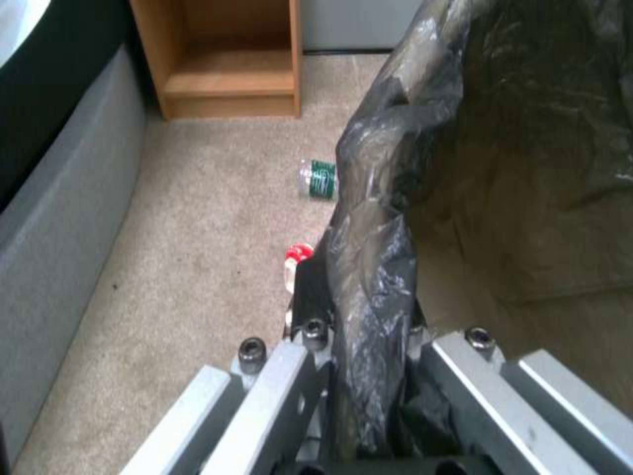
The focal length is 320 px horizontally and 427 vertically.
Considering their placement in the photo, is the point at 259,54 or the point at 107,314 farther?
the point at 259,54

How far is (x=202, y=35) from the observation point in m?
1.104

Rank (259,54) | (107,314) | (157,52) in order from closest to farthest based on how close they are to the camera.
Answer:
1. (107,314)
2. (157,52)
3. (259,54)

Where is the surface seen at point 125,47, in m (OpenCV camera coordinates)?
(-0.460, -0.353, 0.786)

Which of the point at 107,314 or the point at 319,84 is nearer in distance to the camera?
the point at 107,314

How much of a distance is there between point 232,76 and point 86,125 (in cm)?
45.2

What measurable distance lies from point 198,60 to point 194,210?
448 millimetres

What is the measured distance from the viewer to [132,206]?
2.581 ft

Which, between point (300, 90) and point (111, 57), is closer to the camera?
point (111, 57)

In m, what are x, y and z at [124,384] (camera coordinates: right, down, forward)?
(-0.337, 0.189, 0.573)

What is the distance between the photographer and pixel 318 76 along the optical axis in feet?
3.593

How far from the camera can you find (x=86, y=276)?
0.637 metres

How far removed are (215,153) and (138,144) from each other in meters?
0.189

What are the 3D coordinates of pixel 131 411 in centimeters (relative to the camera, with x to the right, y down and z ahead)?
(-31.1, 21.6, 55.0)

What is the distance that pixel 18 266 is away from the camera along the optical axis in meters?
0.490

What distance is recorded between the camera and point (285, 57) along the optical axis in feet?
3.409

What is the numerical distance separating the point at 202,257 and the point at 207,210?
0.110 m

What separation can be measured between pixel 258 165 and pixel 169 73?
375mm

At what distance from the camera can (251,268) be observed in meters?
0.695

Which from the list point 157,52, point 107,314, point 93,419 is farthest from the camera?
point 157,52

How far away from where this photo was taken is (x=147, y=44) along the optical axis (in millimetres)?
837

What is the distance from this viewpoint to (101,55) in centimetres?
69.0

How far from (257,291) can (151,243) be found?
270 mm
